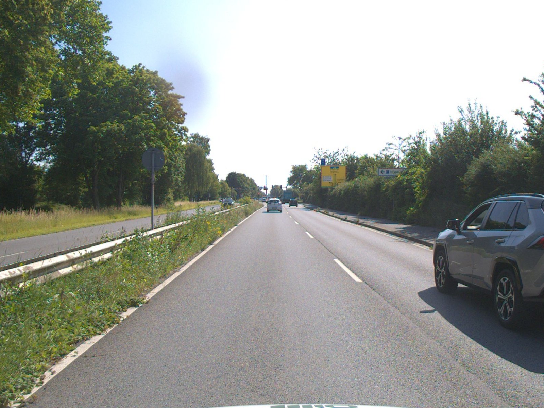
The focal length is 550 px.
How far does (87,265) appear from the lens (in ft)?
25.9

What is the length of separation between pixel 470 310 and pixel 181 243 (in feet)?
23.1

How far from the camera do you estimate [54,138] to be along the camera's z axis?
54.3 meters

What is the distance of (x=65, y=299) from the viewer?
21.8 ft

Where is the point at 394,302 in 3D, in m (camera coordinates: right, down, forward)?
(1.95, 1.48, 8.66)

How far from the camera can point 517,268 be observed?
6.64 m

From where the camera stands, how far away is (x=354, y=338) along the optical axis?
630 centimetres

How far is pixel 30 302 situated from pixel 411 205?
96.5 feet

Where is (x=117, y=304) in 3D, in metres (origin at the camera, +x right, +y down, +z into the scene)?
(-2.09, 1.29, 7.48)

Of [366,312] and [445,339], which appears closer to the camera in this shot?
[445,339]

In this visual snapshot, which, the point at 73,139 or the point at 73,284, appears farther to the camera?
the point at 73,139

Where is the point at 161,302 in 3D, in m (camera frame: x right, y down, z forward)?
(-1.66, 1.42, 8.34)

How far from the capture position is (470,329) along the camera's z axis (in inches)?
269

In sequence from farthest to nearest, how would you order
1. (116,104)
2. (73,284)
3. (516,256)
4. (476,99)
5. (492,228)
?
(116,104)
(476,99)
(492,228)
(73,284)
(516,256)

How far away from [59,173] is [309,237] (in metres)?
47.1

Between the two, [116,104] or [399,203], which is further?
[116,104]

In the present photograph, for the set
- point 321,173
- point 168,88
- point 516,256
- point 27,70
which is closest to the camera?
point 516,256

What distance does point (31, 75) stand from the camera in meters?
21.5

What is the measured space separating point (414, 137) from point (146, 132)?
27.1 metres

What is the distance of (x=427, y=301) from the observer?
8.66 meters

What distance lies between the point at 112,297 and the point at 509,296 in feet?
17.2

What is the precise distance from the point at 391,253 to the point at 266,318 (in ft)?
33.4

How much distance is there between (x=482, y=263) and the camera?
7725mm
